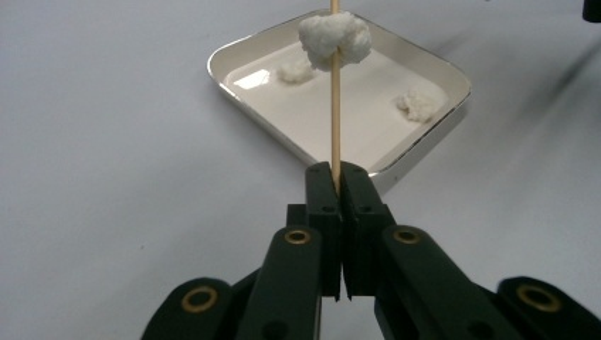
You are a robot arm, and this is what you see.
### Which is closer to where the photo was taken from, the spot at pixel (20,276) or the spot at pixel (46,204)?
The spot at pixel (20,276).

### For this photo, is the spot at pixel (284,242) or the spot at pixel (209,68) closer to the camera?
The spot at pixel (284,242).

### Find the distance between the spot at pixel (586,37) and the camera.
315 millimetres.

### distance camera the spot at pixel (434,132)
214 millimetres.

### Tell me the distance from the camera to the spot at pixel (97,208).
159 millimetres.

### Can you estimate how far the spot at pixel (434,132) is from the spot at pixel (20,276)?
243 millimetres.

